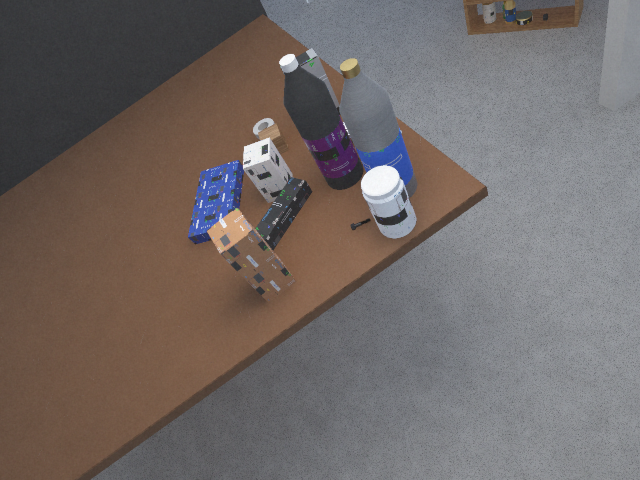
### How far is the jar at pixel (x=388, y=201) from the bottle at pixel (x=373, y=124)? Roughly is fine. Write numbers in words.
thirteen centimetres

### Please estimate how far the box at pixel (x=283, y=211) lies from the spot at pixel (x=596, y=139). Roughly is fine. Write numbers in words.
one hundred sixty-two centimetres

### How far back from the bottle at pixel (x=373, y=124) is the box at pixel (x=283, y=211) along the optical axis? Roughly is fine. Write numbers in words.
twenty-two centimetres

### How much is the distance from the spot at pixel (x=341, y=104) to the spot at pixel (x=204, y=295)? Roughly is fine. Write numbers in words.
fifty centimetres

